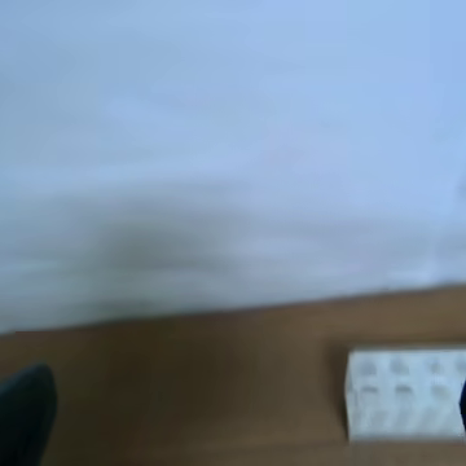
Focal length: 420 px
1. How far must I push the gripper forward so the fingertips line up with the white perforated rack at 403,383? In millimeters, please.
about 202 mm
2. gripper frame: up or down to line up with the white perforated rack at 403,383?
down
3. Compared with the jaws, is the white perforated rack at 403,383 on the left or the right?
right
